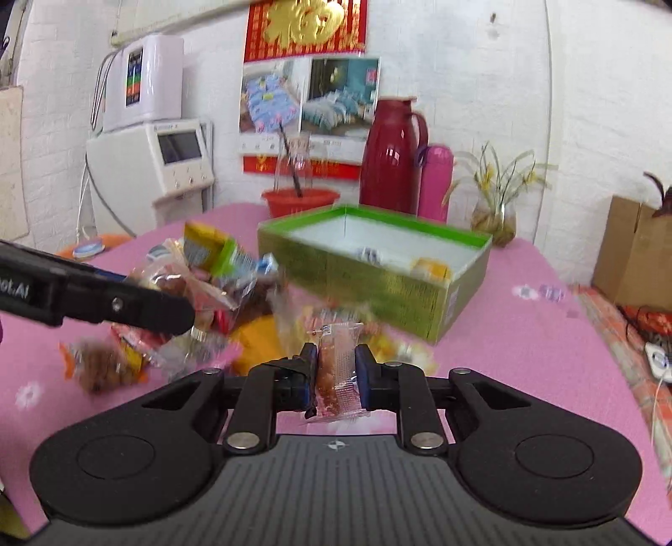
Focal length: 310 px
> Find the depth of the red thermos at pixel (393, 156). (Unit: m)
I'd say 0.636 meters.
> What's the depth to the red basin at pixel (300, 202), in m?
Somewhere near 0.650 meters.
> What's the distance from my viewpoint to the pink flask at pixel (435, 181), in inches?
It's 22.9 inches away.
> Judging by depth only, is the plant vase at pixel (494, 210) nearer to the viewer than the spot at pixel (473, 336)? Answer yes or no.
no
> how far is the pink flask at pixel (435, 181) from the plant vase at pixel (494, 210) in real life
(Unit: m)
They're about 0.156 meters apart.
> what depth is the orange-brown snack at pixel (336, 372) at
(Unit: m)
0.126 meters or so.
